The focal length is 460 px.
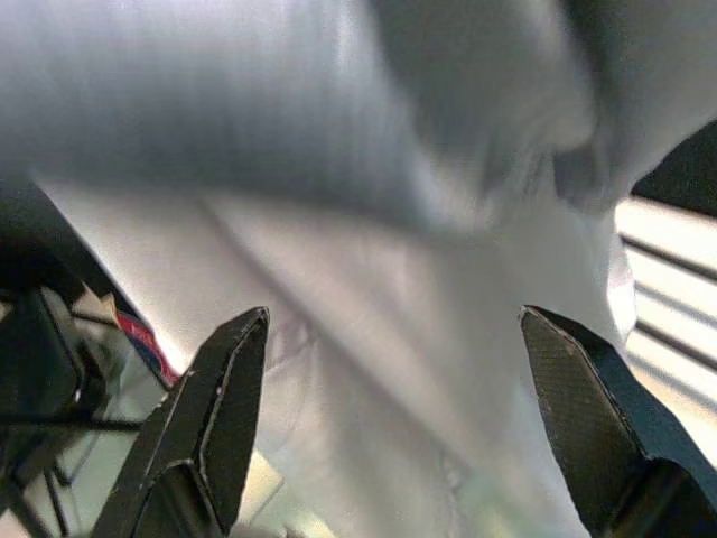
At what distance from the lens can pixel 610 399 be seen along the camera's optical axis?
7.6 centimetres

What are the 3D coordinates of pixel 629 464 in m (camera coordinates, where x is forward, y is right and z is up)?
(0.070, 0.042, -0.031)

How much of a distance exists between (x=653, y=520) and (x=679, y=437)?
0.050 ft

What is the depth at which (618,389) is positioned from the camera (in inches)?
3.02

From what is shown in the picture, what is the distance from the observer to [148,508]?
2.49 inches

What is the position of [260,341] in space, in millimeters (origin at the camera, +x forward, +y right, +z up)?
(104, -23, -18)

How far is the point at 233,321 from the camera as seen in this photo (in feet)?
0.339

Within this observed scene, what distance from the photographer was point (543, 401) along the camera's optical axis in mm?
101

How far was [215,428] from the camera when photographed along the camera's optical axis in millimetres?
75

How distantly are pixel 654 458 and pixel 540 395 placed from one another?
0.123 ft

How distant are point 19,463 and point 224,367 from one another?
104.6 cm

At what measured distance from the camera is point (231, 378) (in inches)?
3.32

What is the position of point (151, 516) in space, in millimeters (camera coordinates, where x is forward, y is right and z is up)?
(64, -30, -36)

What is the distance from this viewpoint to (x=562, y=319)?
0.326ft

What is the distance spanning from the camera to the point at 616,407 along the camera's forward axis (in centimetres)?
7.4

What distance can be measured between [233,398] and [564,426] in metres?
0.065
